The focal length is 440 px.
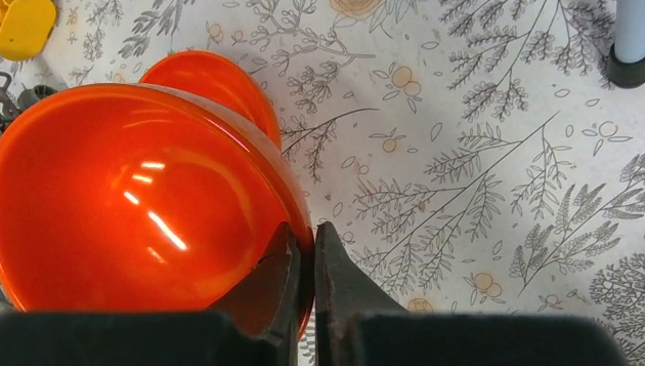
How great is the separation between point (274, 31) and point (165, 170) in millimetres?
167

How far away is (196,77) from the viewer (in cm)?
26.1

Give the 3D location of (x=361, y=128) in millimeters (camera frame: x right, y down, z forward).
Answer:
(25, -35, 282)

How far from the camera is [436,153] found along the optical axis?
266 mm

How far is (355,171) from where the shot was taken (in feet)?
0.94

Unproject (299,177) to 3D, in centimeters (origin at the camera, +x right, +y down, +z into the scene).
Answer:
(-1.6, -0.4, 30.0)

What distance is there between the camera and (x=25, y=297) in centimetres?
14.7

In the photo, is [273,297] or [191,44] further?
[191,44]

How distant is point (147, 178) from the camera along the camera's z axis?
0.17m

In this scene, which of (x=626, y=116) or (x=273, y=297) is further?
(x=626, y=116)

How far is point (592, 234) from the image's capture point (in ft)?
0.79

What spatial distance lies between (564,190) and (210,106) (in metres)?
0.20

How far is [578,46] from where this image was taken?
233 millimetres

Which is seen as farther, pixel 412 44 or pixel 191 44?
pixel 191 44

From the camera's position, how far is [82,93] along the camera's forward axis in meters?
0.12

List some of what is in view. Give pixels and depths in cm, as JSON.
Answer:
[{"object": "orange-red bowl", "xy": [129, 194], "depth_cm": 16.7}]

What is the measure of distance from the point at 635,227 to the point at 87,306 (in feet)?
0.85

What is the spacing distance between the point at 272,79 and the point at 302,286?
23.5 cm
